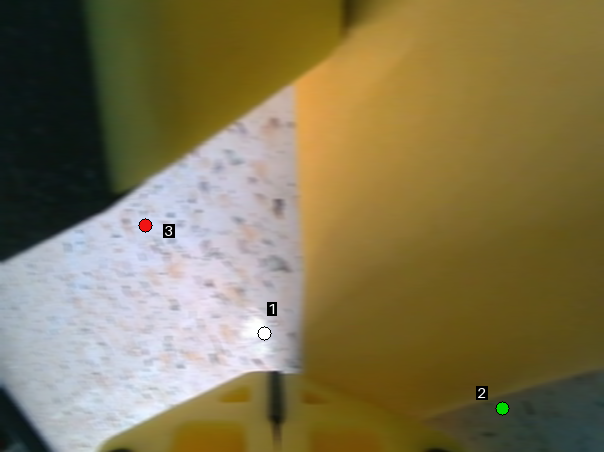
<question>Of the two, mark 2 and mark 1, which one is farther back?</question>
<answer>Mark 1.</answer>
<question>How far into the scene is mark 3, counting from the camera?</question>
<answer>About 11.6 centimetres from the camera.</answer>
